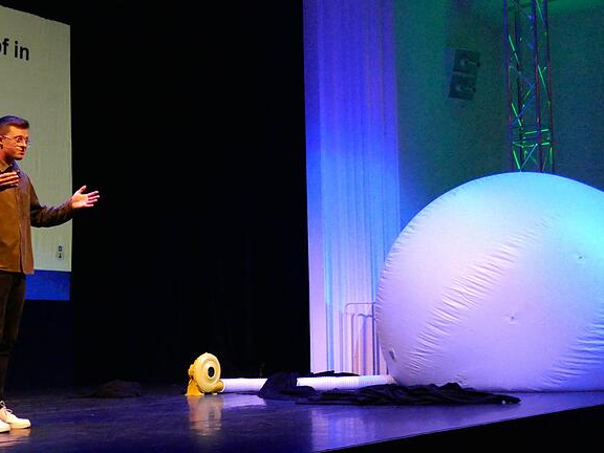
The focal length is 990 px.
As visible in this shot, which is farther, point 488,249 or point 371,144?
point 371,144

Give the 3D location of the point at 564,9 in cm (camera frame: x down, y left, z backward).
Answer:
(-245, -297, -1125)

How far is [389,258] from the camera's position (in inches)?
250

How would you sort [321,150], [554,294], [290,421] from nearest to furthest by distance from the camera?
[290,421], [554,294], [321,150]

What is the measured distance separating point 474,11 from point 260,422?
7846mm

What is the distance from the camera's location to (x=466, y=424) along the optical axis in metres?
3.92

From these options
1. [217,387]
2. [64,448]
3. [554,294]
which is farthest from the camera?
[217,387]

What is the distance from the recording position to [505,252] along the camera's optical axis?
18.7 feet

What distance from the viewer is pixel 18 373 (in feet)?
25.1

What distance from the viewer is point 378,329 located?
6430mm

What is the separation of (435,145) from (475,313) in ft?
15.9

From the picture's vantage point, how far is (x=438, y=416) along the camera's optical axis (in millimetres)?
4370

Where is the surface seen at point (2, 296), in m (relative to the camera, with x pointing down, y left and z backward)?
(0.27, 1.17, -3.84)

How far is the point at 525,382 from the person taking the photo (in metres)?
5.63

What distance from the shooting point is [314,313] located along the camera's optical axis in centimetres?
815

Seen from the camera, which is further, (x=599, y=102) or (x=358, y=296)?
(x=599, y=102)

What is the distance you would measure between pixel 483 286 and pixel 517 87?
5235 mm

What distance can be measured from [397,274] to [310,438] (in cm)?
272

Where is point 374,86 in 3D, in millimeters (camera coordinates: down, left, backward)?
(-1225, -637, -8669)

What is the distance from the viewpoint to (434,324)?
18.9 feet

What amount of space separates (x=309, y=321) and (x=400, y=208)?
61.9 inches

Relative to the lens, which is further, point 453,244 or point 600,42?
point 600,42

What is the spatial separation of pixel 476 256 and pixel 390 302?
663 mm
